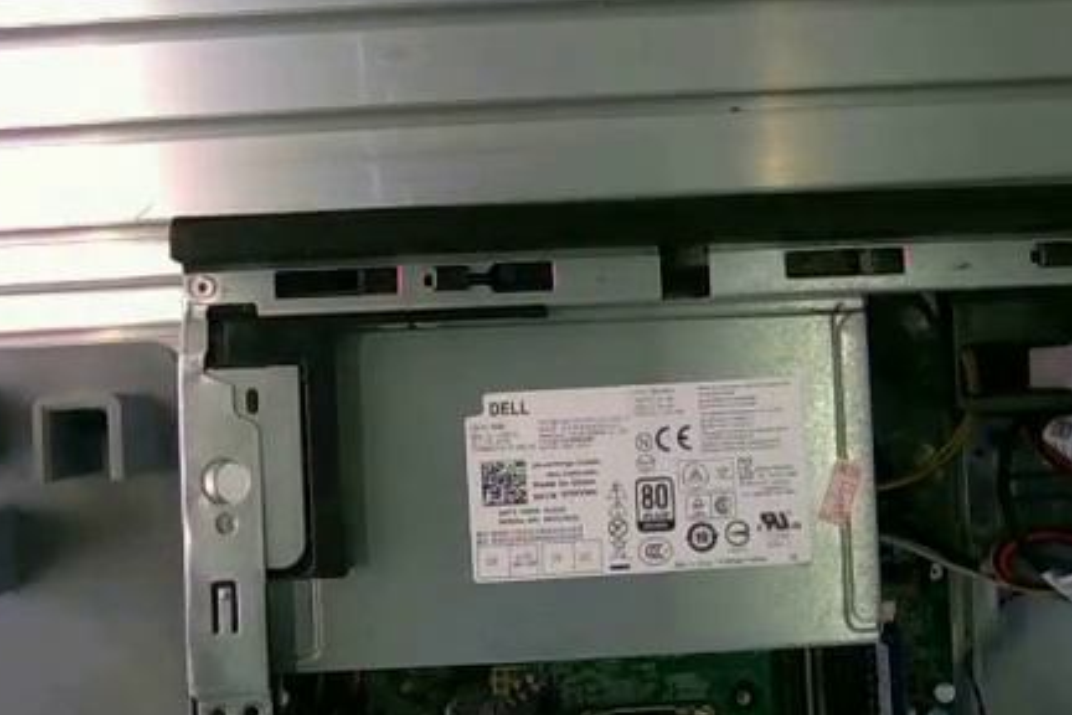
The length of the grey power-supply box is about 0.113 m.
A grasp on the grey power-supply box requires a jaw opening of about 0.077 m.
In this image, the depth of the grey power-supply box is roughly 0.222 m.
